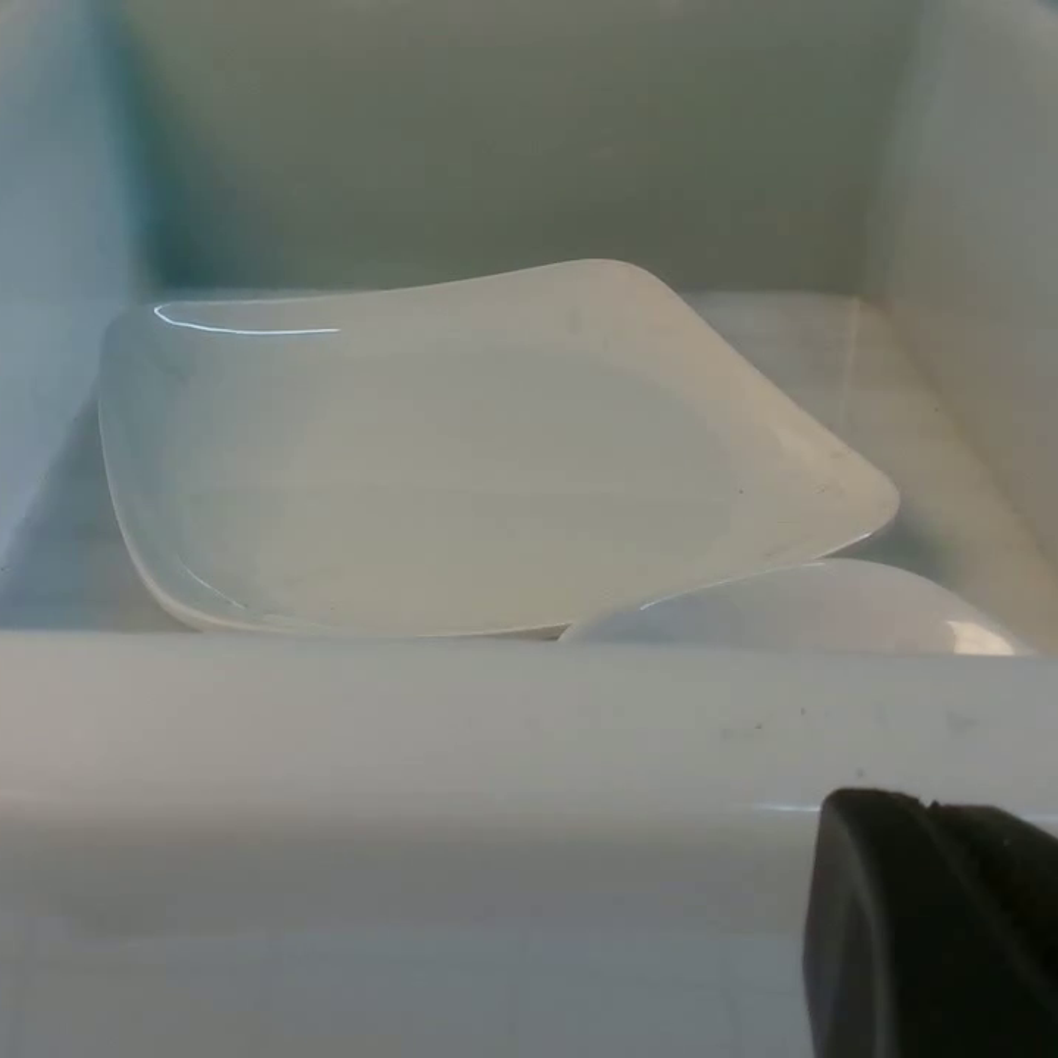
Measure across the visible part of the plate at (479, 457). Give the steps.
Real span ~ 24.7 cm
Opposite edges: (112, 494), (817, 421)
Span in the image = sqrt((817 - 112)**2 + (494 - 421)**2) = 709 px
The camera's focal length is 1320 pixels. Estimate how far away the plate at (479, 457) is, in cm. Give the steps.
Depth = focal length * real span / span in the image = 1320 * 24.7 / 709 = 46.0 cm
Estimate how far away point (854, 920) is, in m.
0.098
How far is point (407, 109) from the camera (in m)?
0.545
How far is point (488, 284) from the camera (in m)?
0.574
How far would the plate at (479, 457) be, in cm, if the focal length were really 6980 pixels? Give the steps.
Depth = focal length * real span / span in the image = 6980 * 24.7 / 709 = 243.2 cm
